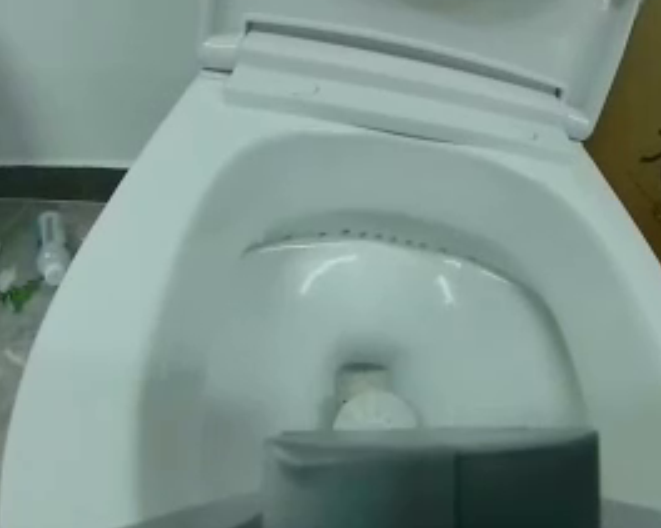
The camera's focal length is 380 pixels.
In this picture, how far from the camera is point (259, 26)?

~307 millimeters.

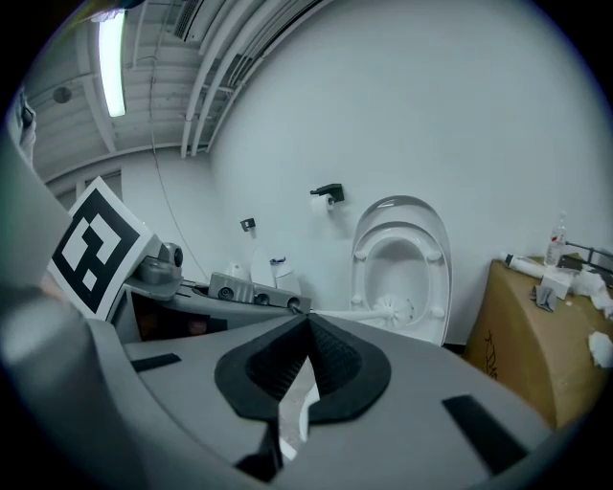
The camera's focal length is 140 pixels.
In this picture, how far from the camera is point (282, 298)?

~124 millimeters.

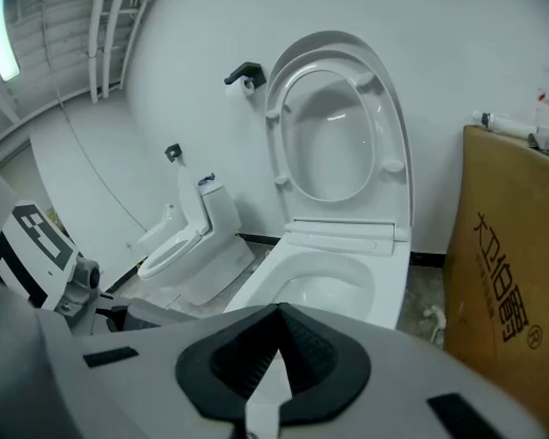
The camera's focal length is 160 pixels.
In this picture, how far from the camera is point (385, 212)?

~339 millimeters.

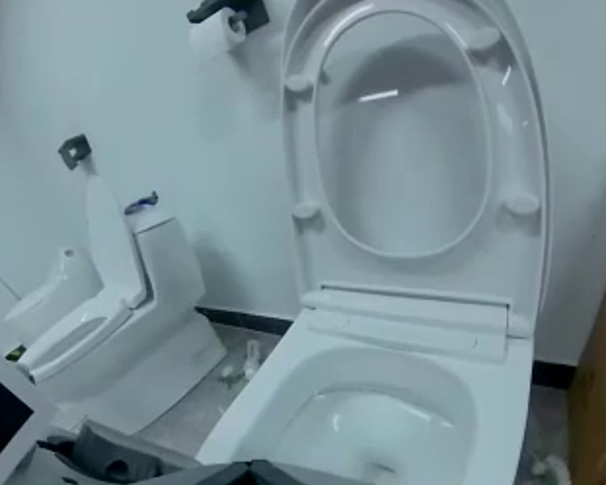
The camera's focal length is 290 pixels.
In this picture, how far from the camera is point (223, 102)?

~866 millimeters.

